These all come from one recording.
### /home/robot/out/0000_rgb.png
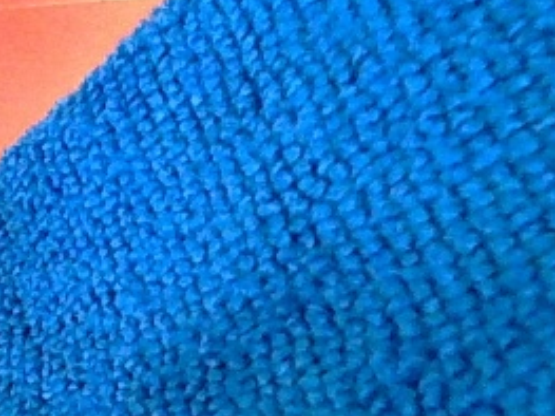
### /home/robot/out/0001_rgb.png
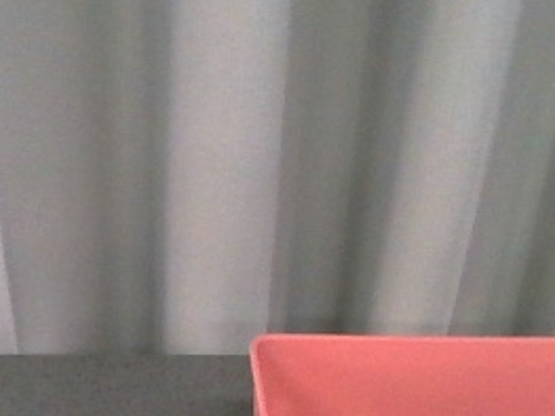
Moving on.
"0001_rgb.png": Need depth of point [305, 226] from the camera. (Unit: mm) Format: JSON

{"estimate_mm": 652}

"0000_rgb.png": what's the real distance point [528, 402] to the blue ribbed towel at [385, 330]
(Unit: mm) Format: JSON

{"estimate_mm": 11}

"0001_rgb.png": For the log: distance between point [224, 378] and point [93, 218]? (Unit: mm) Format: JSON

{"estimate_mm": 154}

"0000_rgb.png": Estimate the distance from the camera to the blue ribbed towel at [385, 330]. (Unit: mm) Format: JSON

{"estimate_mm": 65}

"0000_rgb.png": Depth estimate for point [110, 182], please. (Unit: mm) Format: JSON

{"estimate_mm": 77}

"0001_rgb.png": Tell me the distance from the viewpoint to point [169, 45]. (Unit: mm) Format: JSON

{"estimate_mm": 574}

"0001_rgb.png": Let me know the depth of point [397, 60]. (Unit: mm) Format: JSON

{"estimate_mm": 609}

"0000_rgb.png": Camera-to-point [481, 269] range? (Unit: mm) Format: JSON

{"estimate_mm": 65}

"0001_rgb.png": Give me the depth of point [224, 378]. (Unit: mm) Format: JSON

{"estimate_mm": 619}

